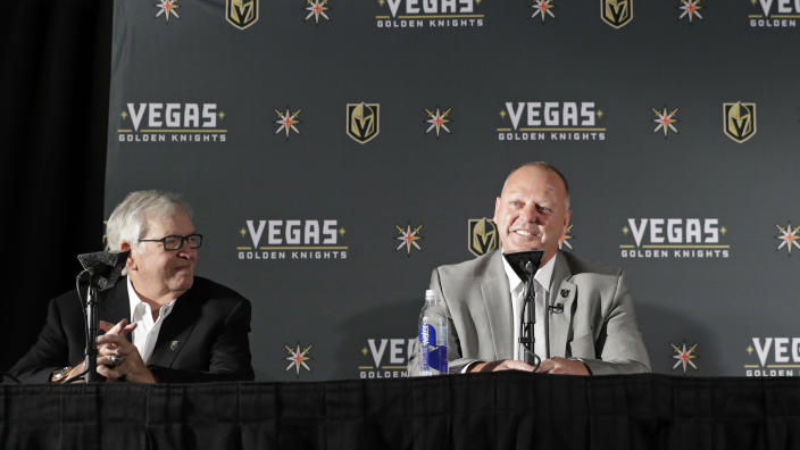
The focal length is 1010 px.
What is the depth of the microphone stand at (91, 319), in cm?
190.0
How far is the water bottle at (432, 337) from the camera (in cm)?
229.9
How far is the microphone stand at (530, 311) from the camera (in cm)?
212.7
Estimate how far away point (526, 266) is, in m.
2.000
